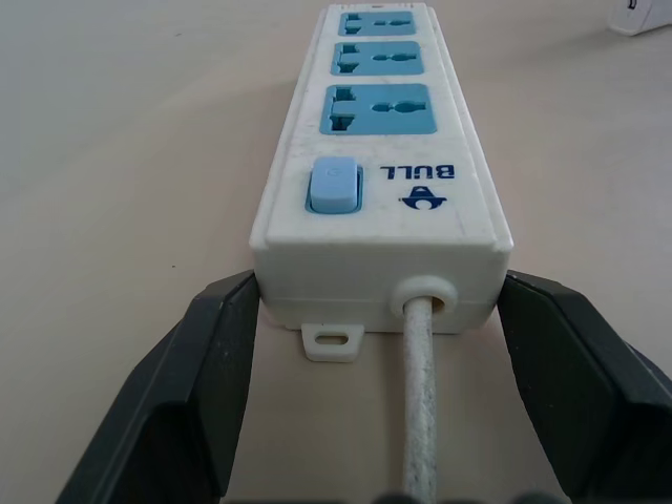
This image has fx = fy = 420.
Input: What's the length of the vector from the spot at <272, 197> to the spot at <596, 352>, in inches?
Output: 2.8
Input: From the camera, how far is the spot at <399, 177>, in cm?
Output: 9.7
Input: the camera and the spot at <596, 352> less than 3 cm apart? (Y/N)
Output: N.
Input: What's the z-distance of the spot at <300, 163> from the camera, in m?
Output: 0.104
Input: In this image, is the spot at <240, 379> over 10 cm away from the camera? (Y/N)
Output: N.
